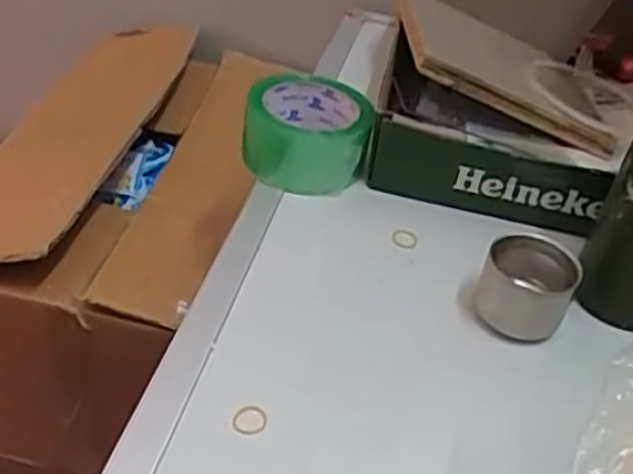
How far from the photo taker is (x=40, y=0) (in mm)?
1105

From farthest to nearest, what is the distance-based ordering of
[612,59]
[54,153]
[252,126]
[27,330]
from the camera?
[54,153] → [612,59] → [27,330] → [252,126]

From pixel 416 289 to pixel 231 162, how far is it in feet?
1.45

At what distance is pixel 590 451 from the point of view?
283 mm

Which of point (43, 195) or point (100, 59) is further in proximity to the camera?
point (43, 195)

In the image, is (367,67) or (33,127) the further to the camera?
(33,127)

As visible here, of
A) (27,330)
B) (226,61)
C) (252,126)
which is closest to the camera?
(252,126)

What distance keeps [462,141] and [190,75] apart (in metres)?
0.51

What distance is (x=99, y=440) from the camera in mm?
817

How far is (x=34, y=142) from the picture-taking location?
3.985ft

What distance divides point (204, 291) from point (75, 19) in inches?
23.64

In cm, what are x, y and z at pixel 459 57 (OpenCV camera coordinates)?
(14.1, -17.8, 77.0)

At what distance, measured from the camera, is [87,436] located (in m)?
0.82

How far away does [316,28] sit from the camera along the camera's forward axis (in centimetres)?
76.0

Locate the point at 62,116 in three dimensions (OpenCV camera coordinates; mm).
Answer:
(-391, -185, 1167)

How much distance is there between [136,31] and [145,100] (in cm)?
9.0

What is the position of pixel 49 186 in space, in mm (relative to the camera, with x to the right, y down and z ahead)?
(-435, -82, 1233)

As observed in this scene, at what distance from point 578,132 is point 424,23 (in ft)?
0.62

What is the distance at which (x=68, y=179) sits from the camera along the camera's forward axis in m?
1.20

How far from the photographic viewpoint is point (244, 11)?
0.84m

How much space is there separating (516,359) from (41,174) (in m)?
0.93

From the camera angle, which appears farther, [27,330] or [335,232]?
[27,330]

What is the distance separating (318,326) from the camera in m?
0.63
